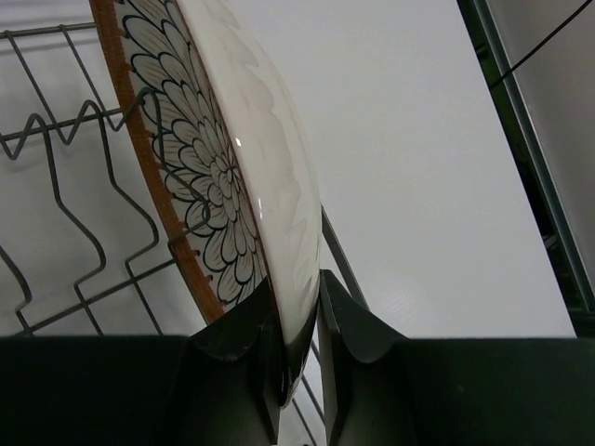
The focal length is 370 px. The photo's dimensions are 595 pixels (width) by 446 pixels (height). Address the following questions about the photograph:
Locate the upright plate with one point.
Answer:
(237,157)

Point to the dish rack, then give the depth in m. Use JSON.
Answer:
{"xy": [79, 222], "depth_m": 0.242}

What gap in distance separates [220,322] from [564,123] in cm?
75.9

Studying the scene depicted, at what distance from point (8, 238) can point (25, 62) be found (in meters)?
0.120

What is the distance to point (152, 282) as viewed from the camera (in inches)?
10.29

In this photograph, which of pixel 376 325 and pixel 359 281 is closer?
pixel 376 325

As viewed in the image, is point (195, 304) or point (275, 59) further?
point (275, 59)

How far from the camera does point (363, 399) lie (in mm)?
51

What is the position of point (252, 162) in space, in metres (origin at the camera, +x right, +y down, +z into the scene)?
(-0.012, -0.015, 0.085)

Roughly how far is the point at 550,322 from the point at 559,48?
1.498 ft

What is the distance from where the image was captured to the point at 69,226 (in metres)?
0.243

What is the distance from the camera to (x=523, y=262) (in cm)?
49.0

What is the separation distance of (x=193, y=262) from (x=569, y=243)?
721 millimetres

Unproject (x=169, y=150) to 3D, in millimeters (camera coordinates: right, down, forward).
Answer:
(-75, -43, 204)

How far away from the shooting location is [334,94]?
1.224 feet

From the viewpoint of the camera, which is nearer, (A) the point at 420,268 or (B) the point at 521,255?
(A) the point at 420,268

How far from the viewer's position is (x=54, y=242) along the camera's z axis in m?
0.237

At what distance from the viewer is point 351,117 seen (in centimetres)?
38.0

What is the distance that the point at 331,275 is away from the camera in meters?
0.137
